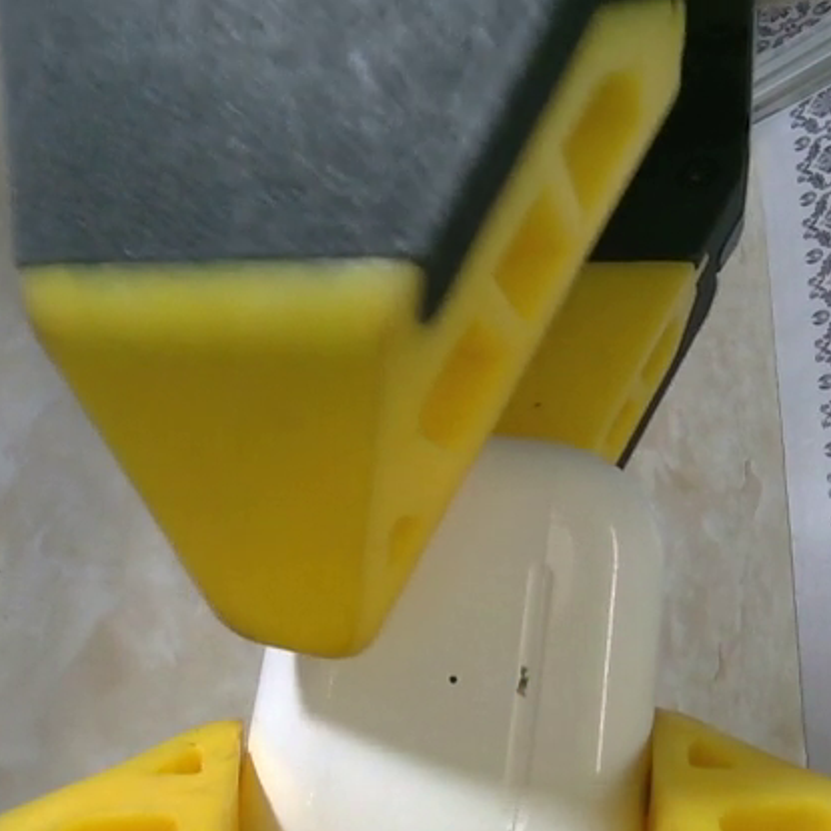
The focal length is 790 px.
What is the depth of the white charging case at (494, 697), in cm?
8.3
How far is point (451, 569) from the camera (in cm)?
8.4
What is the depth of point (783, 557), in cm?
64.1
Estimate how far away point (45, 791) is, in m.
0.275
